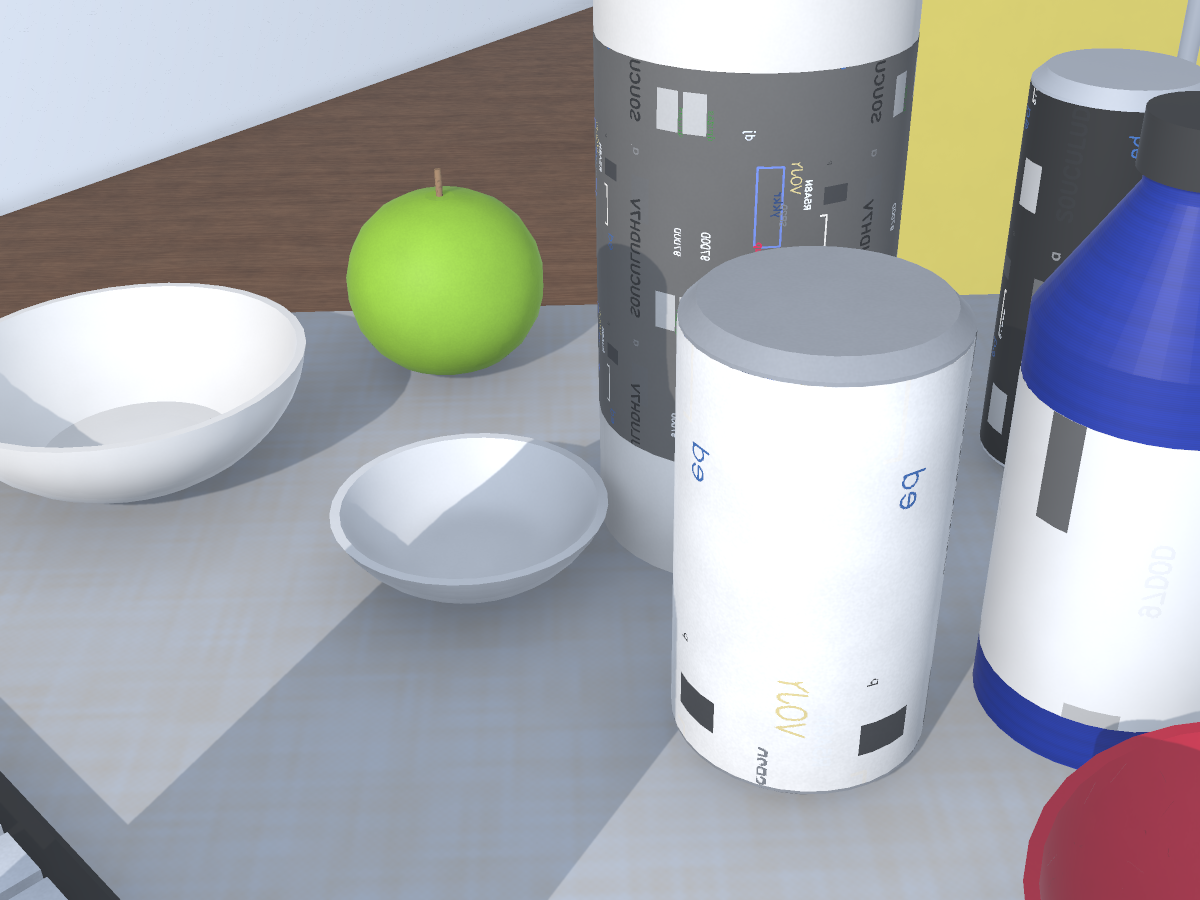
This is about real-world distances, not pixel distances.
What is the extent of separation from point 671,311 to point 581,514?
0.08 meters

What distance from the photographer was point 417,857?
0.33 metres

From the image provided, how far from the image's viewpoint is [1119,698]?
1.118 feet

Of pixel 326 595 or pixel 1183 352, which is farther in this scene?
pixel 326 595

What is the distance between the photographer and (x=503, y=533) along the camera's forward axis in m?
0.44

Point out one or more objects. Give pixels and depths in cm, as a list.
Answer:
- can [813, 510]: 30.2 cm

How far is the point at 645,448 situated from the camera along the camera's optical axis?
16.32 inches

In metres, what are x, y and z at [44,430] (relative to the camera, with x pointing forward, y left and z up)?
(0.498, 0.197, 0.007)

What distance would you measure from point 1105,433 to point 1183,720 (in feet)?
0.28

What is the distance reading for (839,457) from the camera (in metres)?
0.29

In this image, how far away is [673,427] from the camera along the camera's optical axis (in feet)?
1.32

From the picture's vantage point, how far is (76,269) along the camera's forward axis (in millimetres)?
2554

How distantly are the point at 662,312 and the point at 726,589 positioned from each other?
0.317 feet

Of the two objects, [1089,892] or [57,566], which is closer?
[1089,892]

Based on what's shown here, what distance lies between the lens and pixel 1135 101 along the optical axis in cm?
39.8

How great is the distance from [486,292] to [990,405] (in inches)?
7.09

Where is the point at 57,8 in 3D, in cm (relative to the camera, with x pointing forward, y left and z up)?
(275.9, 106.5, 86.7)

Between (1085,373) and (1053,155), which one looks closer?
(1085,373)
